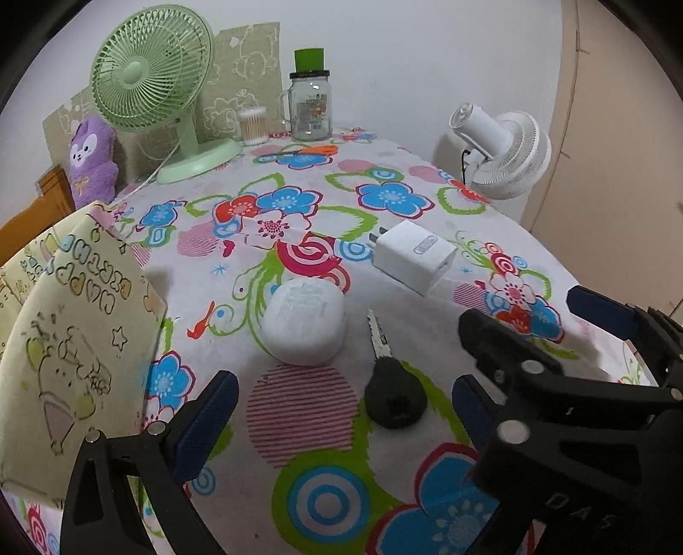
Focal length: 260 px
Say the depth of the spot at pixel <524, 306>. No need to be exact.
About 16 cm from the camera.
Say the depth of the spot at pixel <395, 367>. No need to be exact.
About 13 cm from the camera.
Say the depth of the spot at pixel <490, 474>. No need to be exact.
About 4 cm from the camera.
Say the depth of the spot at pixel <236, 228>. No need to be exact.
About 23 cm from the camera.
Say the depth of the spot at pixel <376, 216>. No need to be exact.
About 23 cm from the camera.
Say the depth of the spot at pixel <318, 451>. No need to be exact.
About 11 cm from the camera.
